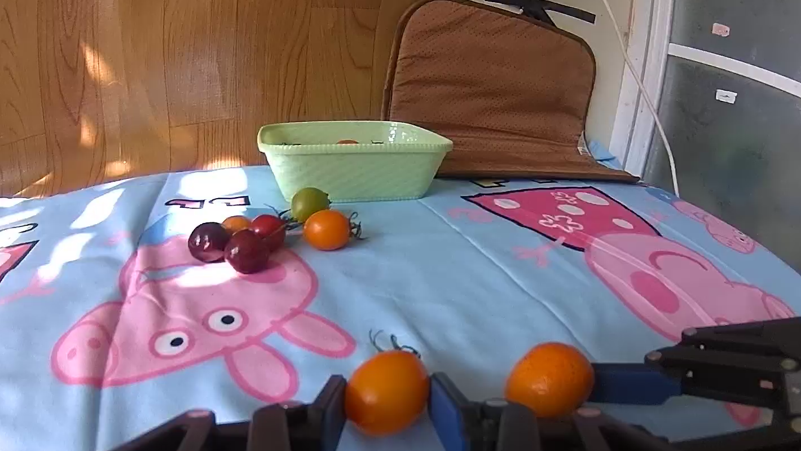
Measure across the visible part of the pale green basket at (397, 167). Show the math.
Real size ≈ 15.0 cm
Opposite edges: (268, 162), (442, 159)
Apparent size = sqrt((442 - 268)^2 + (162 - 159)^2) = 174 px
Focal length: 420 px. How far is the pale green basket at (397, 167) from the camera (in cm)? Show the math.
Distance from the camera = focal length * real size / apparent size = 420 * 15.0 / 174 = 36.2 cm
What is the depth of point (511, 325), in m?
0.220
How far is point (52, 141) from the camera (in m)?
0.380
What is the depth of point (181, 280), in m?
0.232
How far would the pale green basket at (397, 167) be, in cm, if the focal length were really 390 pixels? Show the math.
Distance from the camera = focal length * real size / apparent size = 390 * 15.0 / 174 = 33.6 cm
